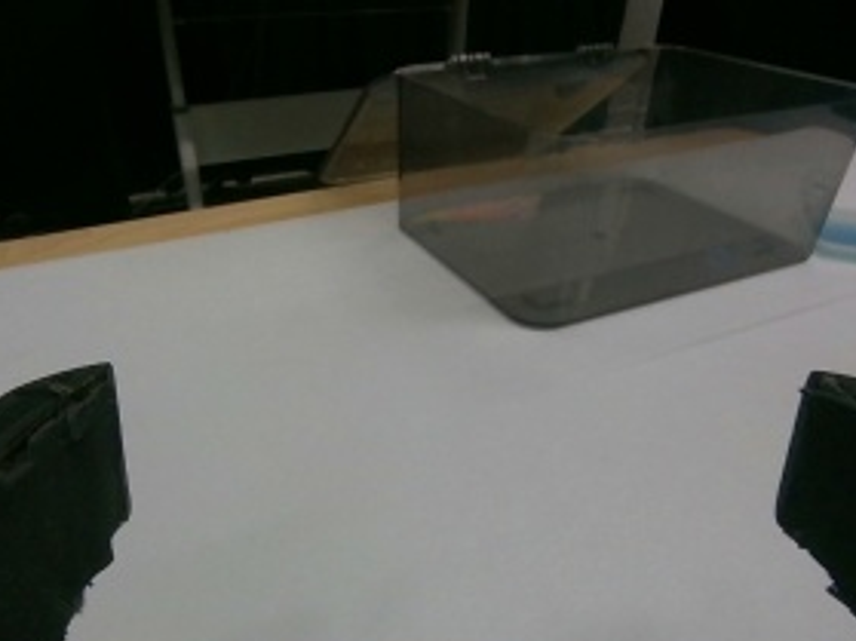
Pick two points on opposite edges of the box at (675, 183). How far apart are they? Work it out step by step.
Actual size ≈ 25.9 cm
Endpoints: (399, 196), (843, 176)
Apparent size = sqrt((843 - 399)^2 + (196 - 176)^2) = 444 px
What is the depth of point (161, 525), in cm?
23.6
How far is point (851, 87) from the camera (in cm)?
37.4
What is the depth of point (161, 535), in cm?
23.3
